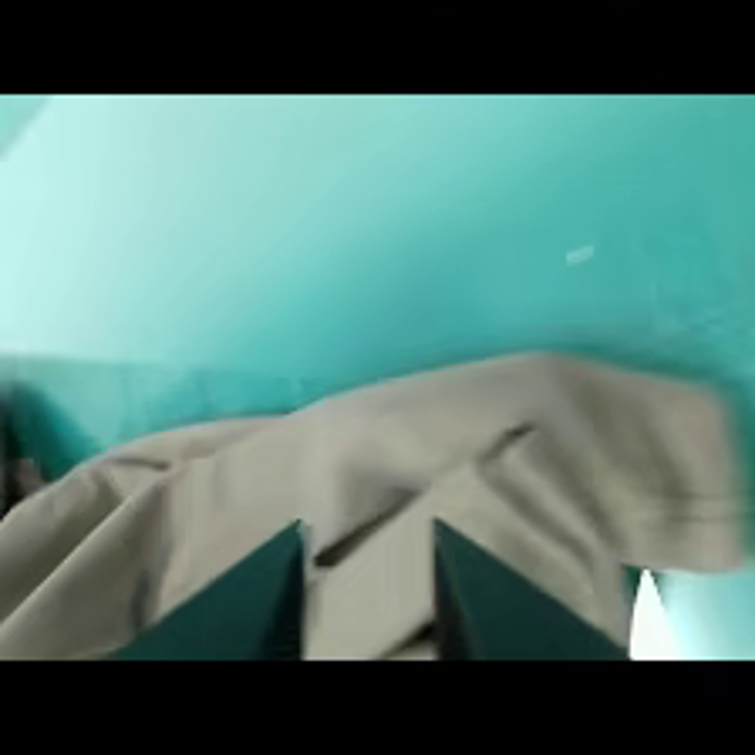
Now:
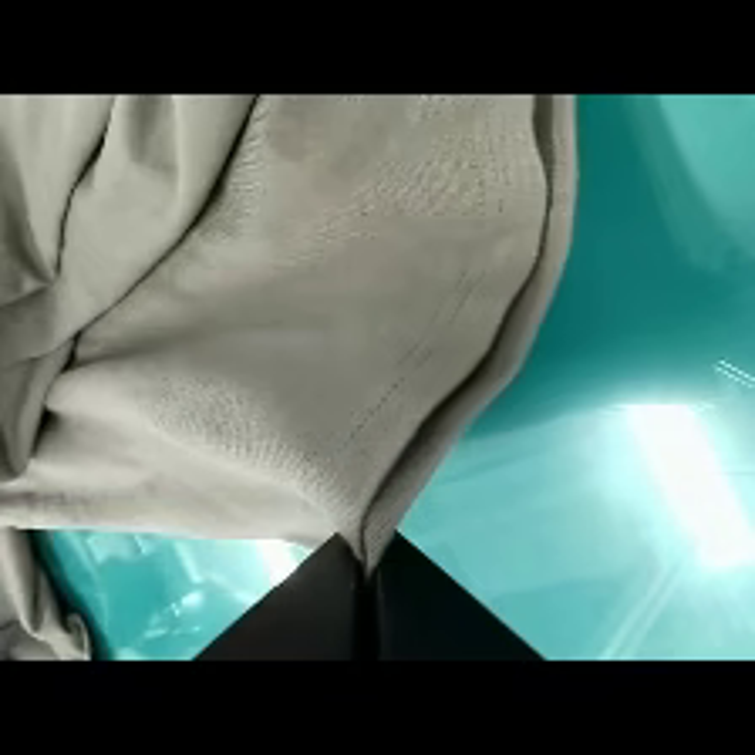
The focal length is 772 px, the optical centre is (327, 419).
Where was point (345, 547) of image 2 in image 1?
on the gripper
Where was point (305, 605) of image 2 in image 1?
on the gripper
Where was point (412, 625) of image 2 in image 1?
on the gripper
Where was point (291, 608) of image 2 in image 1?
on the gripper
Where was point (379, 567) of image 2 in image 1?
on the gripper
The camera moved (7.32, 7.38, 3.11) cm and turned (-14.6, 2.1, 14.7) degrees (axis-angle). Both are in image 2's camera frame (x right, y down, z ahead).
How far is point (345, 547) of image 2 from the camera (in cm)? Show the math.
Same point in image 1: it moves with the camera, so can't triangulate
Depth by eye: about 14.8 cm
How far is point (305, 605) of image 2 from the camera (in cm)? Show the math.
Same point in image 1: it moves with the camera, so can't triangulate
Depth by eye: about 12.2 cm
